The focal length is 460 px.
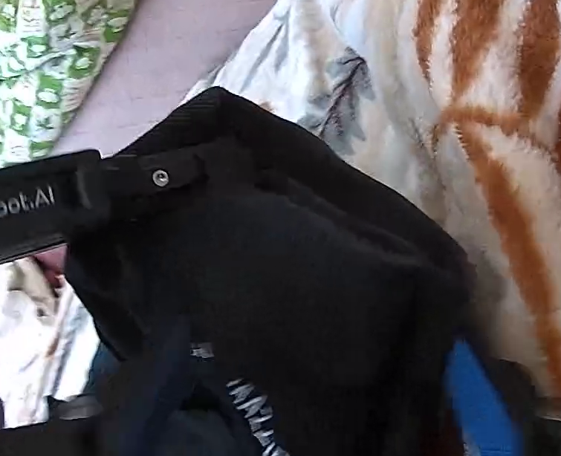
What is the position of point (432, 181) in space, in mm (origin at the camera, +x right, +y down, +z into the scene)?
(54, -16, 155)

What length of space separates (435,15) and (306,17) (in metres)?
0.230

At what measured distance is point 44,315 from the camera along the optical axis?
2.021 ft

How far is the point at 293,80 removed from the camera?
29.3 centimetres

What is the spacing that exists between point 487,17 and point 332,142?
14.4 cm

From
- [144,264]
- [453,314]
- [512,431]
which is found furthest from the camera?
[144,264]

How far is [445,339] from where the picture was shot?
103 mm

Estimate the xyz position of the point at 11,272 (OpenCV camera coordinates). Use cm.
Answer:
(-43.8, 7.8, 65.0)

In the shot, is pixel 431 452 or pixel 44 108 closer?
pixel 431 452

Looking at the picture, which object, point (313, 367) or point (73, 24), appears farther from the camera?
point (73, 24)

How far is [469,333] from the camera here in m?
0.101

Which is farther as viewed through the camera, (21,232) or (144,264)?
(144,264)

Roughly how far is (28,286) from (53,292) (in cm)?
4.4

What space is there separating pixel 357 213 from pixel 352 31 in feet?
0.361

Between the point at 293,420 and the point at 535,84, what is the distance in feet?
0.311

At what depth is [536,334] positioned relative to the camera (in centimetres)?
8.7

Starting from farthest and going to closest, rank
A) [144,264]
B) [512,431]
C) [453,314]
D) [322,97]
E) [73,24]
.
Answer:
[73,24]
[322,97]
[144,264]
[453,314]
[512,431]

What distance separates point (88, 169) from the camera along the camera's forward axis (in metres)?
0.094

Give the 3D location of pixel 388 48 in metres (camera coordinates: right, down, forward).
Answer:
(0.031, -0.052, 0.123)

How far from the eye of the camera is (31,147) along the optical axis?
21.66 inches

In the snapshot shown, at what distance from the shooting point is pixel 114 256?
0.414 ft

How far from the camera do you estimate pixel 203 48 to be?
52.6 cm

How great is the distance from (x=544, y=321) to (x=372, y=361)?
42mm
